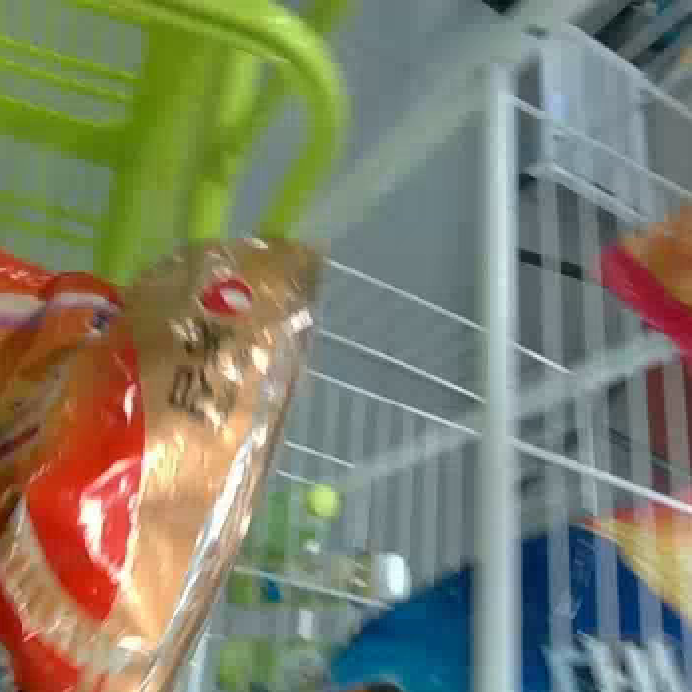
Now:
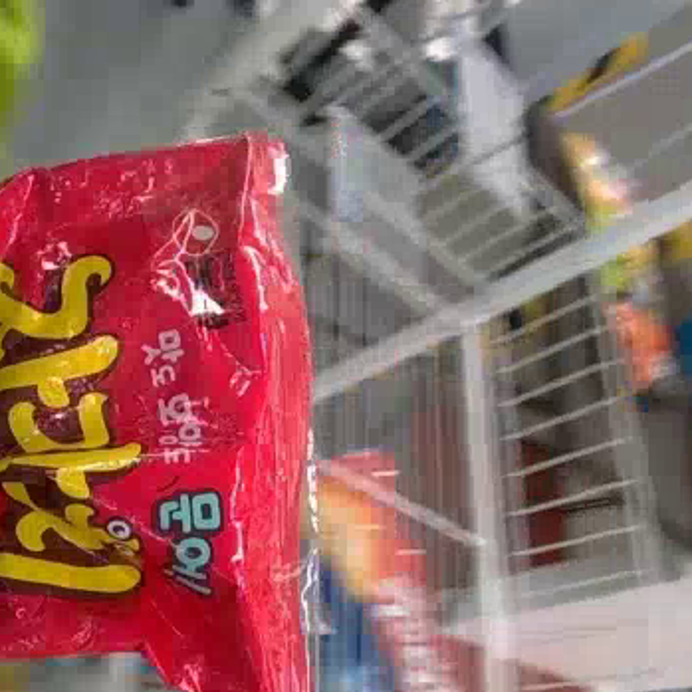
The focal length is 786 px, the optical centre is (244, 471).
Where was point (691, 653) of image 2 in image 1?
out of view
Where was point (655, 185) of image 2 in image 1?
out of view
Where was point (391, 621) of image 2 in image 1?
out of view
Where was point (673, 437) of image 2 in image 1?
out of view
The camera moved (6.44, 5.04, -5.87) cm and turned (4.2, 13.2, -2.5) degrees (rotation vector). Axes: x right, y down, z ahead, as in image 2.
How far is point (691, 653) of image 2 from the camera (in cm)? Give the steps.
Match in image 1: out of view, so can't triangulate
Depth ~ 196.4 cm
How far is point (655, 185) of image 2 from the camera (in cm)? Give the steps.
Match in image 1: out of view, so can't triangulate
Depth ~ 184.7 cm
